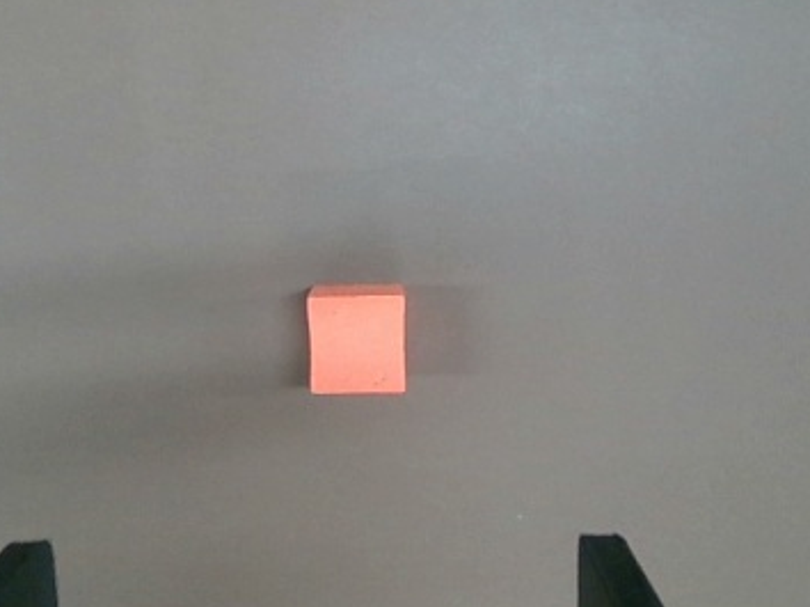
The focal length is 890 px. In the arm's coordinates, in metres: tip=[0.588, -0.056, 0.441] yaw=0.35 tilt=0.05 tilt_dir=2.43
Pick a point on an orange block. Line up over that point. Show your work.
Orange block: at (358, 319)
Where the gripper would land: (371, 269)
Error right in the picture ~ -0.008 m
Error up in the picture ~ -0.024 m
Picture right, in the arm's axes = (cos(yaw), sin(yaw)) = (cos(0.35), sin(0.35)) = (0.939, 0.343)
Picture up, in the arm's axes = (-sin(yaw), cos(yaw)) = (-0.343, 0.939)
Move = error right * picture right + error up * picture up = -0.008 * (0.939, 0.343) + (-0.024) * (-0.343, 0.939) = (0.001, -0.025) m
New position = tip + move = (0.588, -0.056) + (0.001, -0.025) = (0.589, -0.081) m
Length of the move = sqrt(0.001**2 + (-0.025)**2) = 0.025 m
Lined up already (within 0.02 m)? 0.025 >= 0.02, so no
